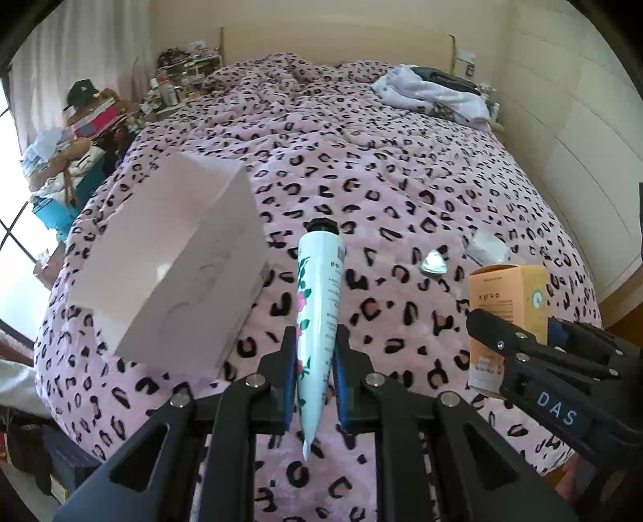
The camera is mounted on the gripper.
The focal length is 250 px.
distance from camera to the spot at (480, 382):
0.12 m
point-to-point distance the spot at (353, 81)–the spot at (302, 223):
1.00 m
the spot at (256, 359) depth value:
0.31 m
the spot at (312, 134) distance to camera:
0.58 m
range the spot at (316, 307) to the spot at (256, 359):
0.25 m
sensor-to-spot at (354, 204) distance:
0.45 m
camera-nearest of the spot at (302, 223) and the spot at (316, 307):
the spot at (316, 307)
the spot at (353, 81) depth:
0.94 m
